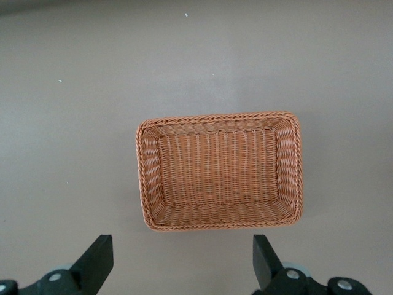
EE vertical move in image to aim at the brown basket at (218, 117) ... Up
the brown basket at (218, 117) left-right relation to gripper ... Right
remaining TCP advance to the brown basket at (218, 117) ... 331 mm
